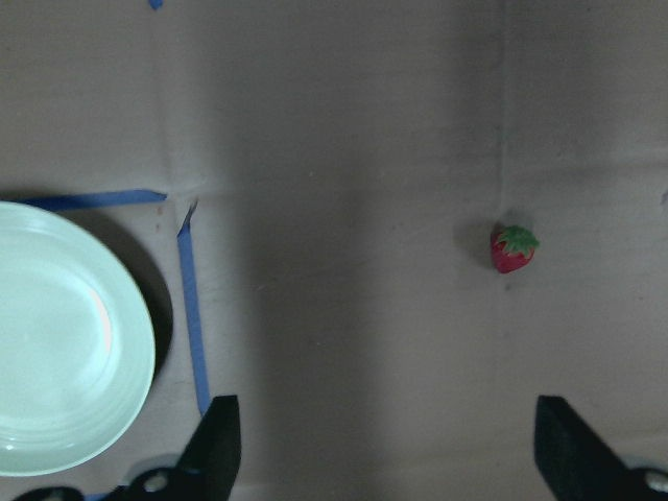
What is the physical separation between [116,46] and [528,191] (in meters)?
0.31

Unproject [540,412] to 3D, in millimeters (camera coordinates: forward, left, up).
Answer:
(142, -60, -47)

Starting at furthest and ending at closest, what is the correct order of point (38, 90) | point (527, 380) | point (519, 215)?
point (527, 380)
point (519, 215)
point (38, 90)

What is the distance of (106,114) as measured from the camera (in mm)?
327

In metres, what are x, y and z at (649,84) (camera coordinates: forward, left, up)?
(0.359, -0.233, 0.125)

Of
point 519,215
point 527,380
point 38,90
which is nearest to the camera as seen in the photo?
point 38,90

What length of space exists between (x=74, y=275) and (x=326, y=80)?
0.22 meters

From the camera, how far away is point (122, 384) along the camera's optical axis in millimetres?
357

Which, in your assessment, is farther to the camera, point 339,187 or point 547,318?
point 547,318

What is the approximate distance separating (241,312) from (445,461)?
0.21m

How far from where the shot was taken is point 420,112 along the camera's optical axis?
0.35 m

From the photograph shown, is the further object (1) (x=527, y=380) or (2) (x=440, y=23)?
(1) (x=527, y=380)

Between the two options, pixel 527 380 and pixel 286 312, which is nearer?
pixel 286 312

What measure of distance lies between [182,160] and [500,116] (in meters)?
0.23

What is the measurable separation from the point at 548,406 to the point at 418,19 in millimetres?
284

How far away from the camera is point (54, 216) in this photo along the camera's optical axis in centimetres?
31.6

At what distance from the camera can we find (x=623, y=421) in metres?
0.41

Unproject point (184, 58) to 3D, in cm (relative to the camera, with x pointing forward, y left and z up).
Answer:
(32.5, 10.3, 13.0)

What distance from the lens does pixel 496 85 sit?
1.141 ft

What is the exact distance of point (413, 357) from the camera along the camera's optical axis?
0.38 meters

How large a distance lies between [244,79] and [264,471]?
301 mm

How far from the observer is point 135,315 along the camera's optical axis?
1.136 feet

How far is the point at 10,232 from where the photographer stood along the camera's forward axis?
0.33 meters
